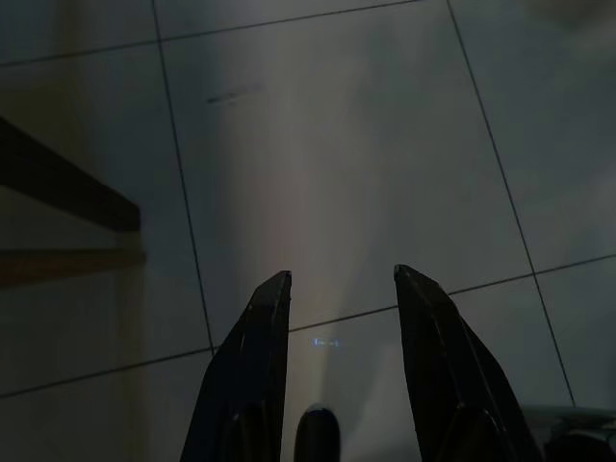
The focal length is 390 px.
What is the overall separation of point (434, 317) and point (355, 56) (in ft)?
2.842

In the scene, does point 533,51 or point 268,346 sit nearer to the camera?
point 268,346

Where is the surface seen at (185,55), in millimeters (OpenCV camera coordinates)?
(-269, -382, 847)

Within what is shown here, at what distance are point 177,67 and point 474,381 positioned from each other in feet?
3.006

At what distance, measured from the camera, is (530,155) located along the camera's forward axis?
81.9cm

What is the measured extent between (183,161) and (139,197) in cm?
11.5

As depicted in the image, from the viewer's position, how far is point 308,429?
0.662 metres

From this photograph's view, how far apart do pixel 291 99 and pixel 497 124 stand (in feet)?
1.450

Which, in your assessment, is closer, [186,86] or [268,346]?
[268,346]

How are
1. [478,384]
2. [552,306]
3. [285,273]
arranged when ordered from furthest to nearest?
1. [552,306]
2. [285,273]
3. [478,384]

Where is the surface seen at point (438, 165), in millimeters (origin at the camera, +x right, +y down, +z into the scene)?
(267, -135, 804)

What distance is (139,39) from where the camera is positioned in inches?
34.05

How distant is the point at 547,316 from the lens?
745 mm

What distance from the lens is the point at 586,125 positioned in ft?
2.738

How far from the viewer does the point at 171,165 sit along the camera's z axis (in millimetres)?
804

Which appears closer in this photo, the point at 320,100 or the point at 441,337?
the point at 441,337

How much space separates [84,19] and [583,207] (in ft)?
3.847

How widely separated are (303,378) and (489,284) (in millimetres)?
397

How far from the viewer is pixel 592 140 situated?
0.831 metres

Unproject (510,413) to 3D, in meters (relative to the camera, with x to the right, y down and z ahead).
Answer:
(0.035, 0.031, 0.066)

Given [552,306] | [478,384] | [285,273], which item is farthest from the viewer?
[552,306]

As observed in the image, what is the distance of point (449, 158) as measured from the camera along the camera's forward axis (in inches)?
31.79

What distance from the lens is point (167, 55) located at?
0.847 meters
